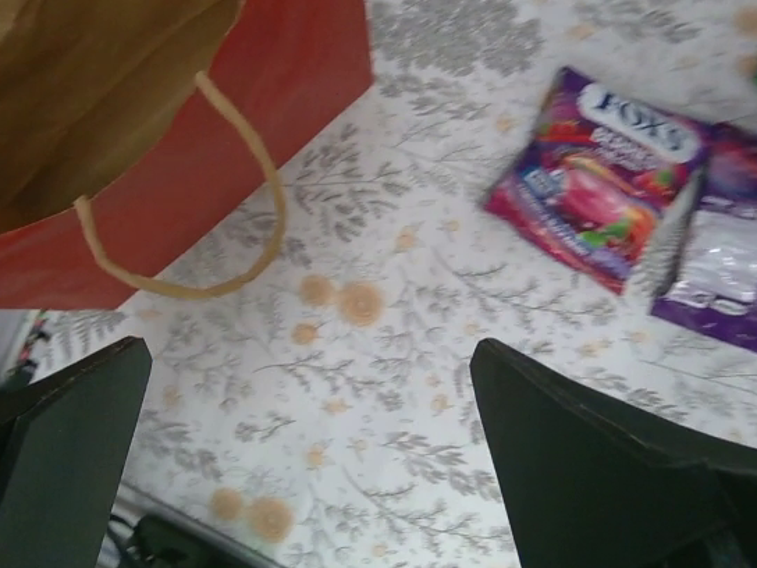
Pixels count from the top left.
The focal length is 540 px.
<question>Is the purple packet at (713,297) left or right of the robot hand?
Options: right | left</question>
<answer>right</answer>
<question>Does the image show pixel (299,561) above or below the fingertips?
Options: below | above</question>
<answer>below</answer>
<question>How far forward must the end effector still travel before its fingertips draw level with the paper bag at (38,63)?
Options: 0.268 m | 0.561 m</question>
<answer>0.268 m</answer>
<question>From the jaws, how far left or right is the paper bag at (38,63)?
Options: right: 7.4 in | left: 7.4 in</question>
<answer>left: 7.4 in</answer>
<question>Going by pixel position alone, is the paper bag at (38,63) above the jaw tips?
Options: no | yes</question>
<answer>yes</answer>
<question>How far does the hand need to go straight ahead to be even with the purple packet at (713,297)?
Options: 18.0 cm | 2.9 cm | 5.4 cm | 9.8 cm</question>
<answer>18.0 cm</answer>
